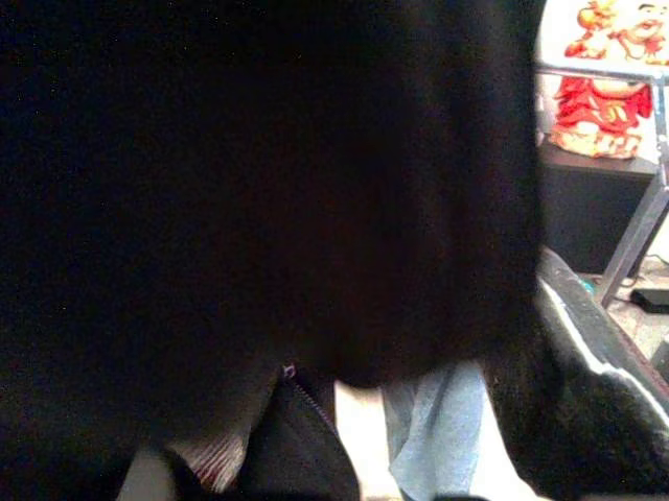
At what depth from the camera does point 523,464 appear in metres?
0.066

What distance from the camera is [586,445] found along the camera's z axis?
0.058 m
